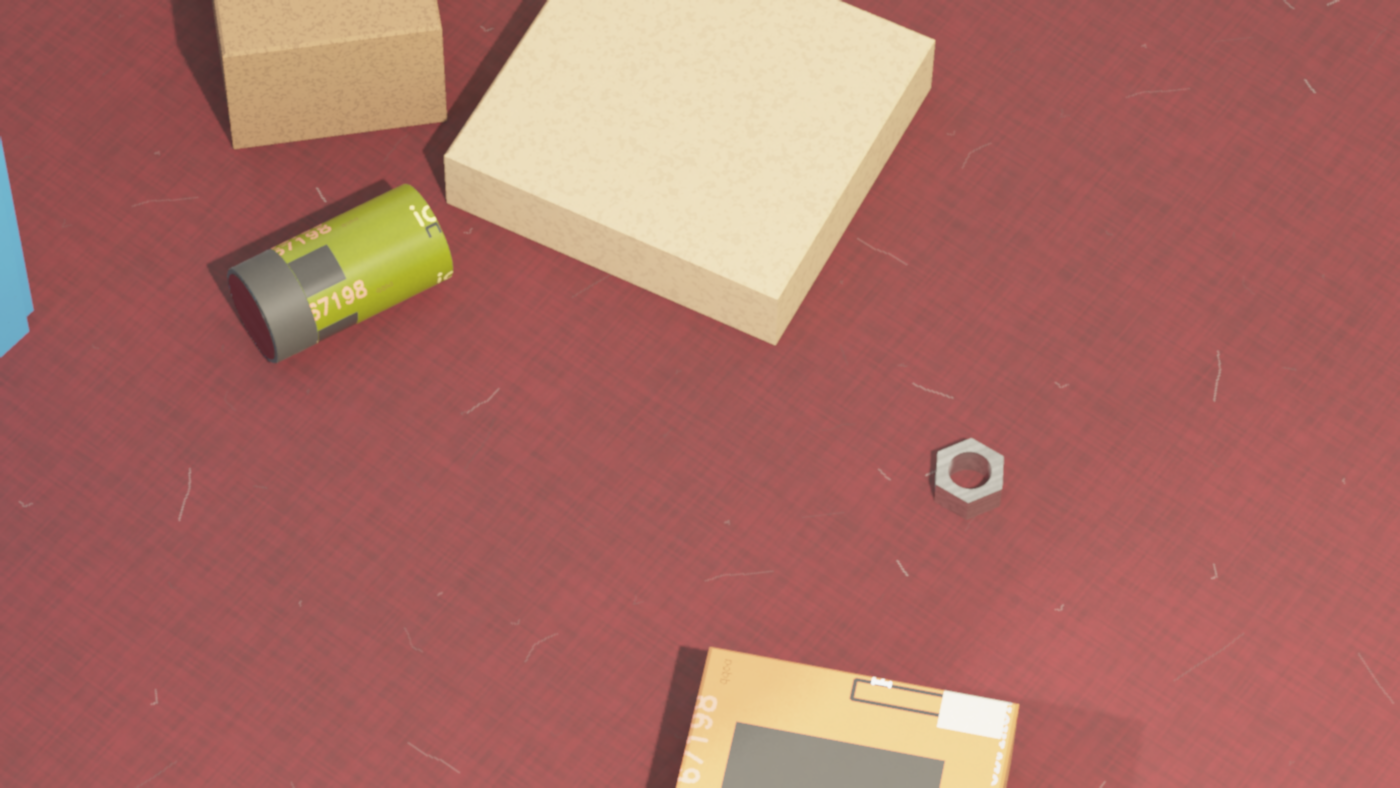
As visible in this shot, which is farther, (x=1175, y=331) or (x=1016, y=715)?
(x=1175, y=331)

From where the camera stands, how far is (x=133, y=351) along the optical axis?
1.18m

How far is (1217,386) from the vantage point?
3.878 feet

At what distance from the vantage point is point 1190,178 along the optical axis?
121.6cm

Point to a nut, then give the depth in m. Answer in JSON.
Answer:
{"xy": [974, 461], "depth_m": 1.164}

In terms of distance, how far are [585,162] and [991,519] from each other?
0.14m

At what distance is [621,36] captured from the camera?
1210mm

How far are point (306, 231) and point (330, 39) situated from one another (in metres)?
0.05

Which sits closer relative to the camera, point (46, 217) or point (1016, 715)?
point (1016, 715)

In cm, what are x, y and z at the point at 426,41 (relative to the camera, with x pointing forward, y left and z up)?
(119.2, 6.8, 8.8)

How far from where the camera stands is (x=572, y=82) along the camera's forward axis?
120.2 cm

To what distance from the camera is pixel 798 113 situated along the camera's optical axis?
1.20 meters

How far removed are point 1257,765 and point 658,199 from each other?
0.672ft

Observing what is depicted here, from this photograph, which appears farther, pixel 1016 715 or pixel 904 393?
pixel 904 393

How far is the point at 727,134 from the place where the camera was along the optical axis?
3.918ft

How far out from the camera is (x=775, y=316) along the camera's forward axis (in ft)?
3.86

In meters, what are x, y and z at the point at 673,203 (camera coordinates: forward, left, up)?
(1.183, 0.007, 0.047)

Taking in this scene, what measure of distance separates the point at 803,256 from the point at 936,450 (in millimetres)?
58
